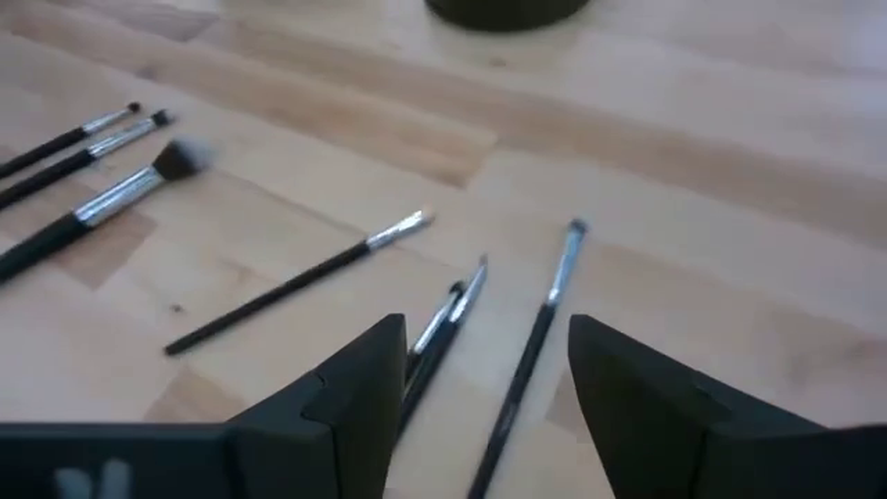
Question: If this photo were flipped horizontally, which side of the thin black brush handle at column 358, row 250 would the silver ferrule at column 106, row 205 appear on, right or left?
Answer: right

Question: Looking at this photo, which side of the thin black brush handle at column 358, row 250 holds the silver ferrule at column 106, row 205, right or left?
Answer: left

